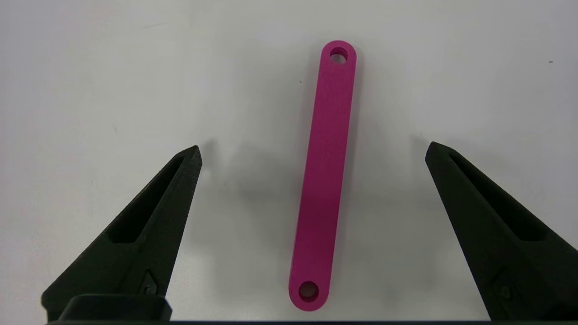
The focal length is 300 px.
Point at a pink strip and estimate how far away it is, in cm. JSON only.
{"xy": [309, 278], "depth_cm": 12.8}
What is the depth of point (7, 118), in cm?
14.4
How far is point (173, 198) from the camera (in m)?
0.097
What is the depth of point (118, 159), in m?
0.143
